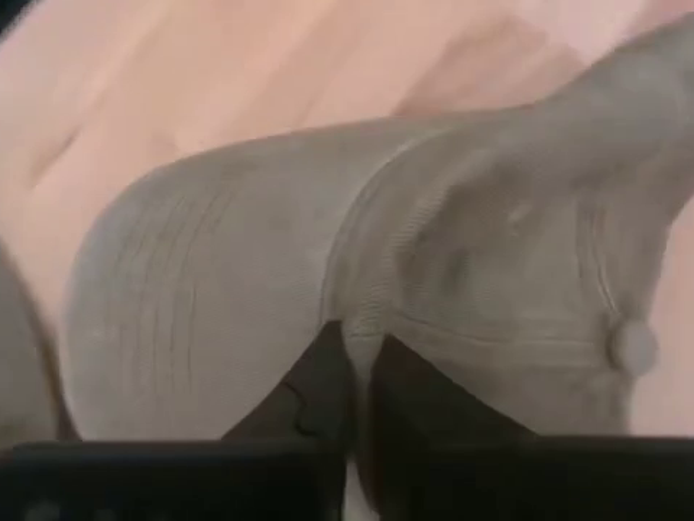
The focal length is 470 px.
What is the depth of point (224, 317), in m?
0.14
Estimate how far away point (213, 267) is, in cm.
14.4
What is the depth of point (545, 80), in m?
0.17
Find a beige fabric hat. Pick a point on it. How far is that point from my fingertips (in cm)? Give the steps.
Where the fingertips would meet: at (355, 344), depth ≈ 10.9 cm
Beige fabric hat: at (534, 229), depth ≈ 14.5 cm
Ahead = object depth - fingertip depth = 14.5 - 10.9 = 3.6 cm
Right of the fingertips ≈ 5.9 cm
Down from the fingertips ≈ -2.9 cm
Total distance = sqrt(ahead^2 + right^2 + down^2) = sqrt(3.6^2 + 5.9^2 + (-2.9)^2) = 7.5 cm
